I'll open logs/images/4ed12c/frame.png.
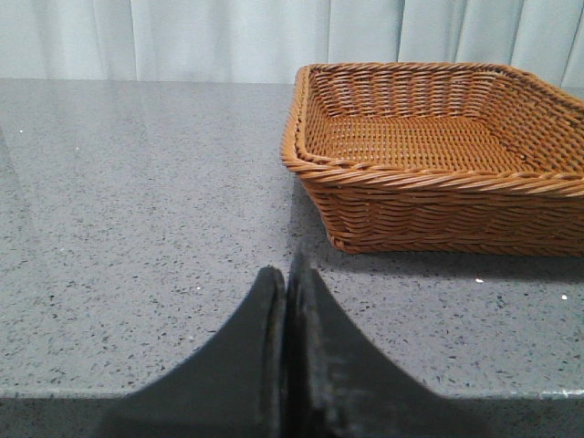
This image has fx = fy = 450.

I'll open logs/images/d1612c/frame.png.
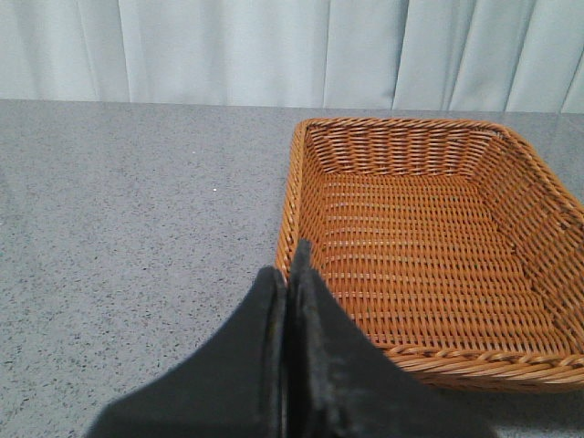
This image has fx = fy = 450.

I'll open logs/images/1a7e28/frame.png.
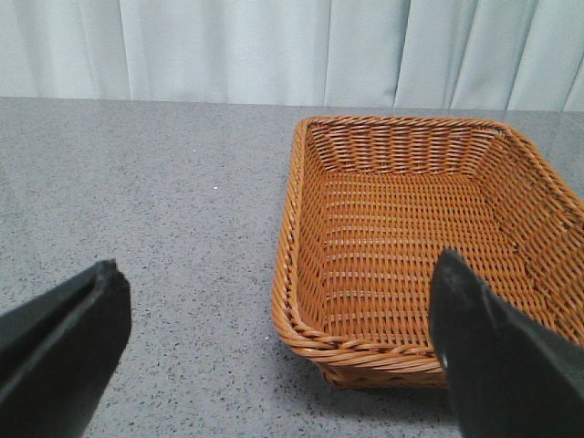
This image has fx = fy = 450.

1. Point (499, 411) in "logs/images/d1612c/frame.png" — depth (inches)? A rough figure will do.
11 inches.
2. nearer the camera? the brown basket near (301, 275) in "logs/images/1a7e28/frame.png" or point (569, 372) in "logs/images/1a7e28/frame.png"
Point (569, 372) in "logs/images/1a7e28/frame.png".
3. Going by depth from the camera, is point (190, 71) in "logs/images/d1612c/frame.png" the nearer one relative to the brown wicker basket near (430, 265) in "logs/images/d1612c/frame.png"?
No.
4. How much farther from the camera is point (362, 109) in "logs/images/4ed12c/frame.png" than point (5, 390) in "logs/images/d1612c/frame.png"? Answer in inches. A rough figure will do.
9 inches.
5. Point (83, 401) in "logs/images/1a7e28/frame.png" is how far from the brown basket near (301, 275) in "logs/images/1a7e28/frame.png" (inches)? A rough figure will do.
9 inches.
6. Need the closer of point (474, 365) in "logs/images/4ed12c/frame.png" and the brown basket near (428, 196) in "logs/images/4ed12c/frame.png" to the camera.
Point (474, 365) in "logs/images/4ed12c/frame.png".
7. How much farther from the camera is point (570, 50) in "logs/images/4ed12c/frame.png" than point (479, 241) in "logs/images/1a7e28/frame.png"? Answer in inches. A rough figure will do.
13 inches.
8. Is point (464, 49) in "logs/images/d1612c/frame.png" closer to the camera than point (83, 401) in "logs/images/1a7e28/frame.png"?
No.
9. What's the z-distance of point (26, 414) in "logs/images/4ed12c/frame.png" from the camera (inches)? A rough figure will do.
7 inches.
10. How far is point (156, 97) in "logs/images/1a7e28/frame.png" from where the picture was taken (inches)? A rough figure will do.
28 inches.
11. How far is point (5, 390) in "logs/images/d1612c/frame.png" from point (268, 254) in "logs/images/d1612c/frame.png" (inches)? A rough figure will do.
8 inches.
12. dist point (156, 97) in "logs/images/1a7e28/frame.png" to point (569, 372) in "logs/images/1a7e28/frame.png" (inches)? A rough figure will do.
29 inches.
